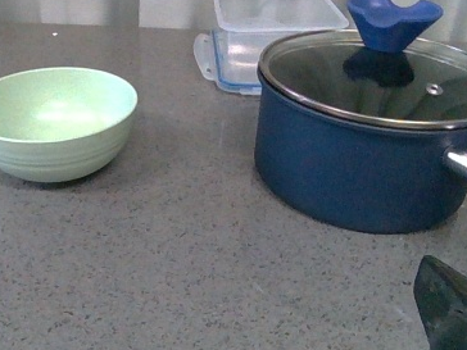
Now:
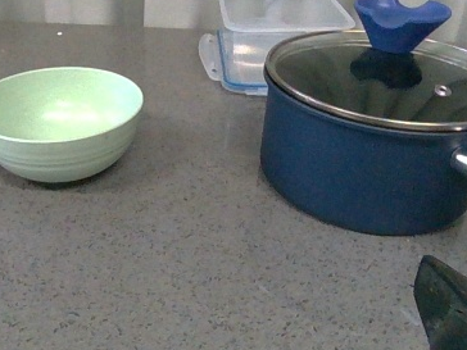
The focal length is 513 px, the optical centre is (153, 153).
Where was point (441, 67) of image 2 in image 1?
[433, 65]
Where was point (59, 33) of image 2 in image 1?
[54, 34]
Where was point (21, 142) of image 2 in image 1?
[15, 143]
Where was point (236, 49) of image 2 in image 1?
[231, 48]
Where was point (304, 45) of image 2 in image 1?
[298, 44]
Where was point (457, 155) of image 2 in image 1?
[449, 153]
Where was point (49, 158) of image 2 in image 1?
[43, 158]
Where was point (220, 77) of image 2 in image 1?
[214, 77]
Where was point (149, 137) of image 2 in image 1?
[144, 137]
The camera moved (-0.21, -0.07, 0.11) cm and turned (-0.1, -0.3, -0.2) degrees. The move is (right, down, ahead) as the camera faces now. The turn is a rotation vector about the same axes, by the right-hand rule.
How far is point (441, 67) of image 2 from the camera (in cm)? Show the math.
In image 1: (433, 65)
Lens distortion: small
Corrected for the turn = (433, 65) rotated by (0.1, 0.3, 0.2) degrees = (437, 65)
Shift in x = 437 - 441 = -4 px, too small to triangulate
Depth ≈ 35.0 cm
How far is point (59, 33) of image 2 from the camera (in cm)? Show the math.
In image 1: (54, 34)
Lens distortion: small
Corrected for the turn = (54, 34) rotated by (0.1, 0.3, 0.2) degrees = (57, 33)
Shift in x = 57 - 59 = -2 px, too small to triangulate
Depth ≈ 70.7 cm
